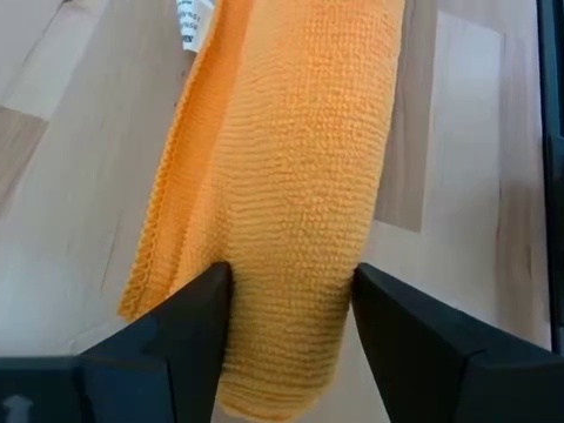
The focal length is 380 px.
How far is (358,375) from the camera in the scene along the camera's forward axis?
0.10 m

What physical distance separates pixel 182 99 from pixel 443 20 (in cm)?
10.2

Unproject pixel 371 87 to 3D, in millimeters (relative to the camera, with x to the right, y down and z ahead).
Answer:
(24, -34, 105)

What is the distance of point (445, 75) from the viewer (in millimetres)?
138

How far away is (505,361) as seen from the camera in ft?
0.19

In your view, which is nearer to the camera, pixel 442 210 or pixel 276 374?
pixel 276 374

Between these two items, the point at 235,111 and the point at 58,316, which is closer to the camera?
the point at 58,316

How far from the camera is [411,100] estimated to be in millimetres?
132

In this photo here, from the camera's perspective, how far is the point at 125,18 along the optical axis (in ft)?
0.37

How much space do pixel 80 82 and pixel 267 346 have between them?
0.09 meters

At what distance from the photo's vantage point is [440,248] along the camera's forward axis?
11.9 cm

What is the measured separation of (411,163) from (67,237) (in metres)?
0.10

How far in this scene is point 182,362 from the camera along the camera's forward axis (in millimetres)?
63

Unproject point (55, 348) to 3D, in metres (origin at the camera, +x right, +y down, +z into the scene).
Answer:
(-0.055, 0.033, 0.087)

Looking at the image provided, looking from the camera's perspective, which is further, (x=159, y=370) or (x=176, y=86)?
(x=176, y=86)

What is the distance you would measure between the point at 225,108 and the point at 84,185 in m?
0.05

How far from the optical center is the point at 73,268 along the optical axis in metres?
0.09

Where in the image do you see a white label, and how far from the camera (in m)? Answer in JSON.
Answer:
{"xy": [189, 24], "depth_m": 0.118}
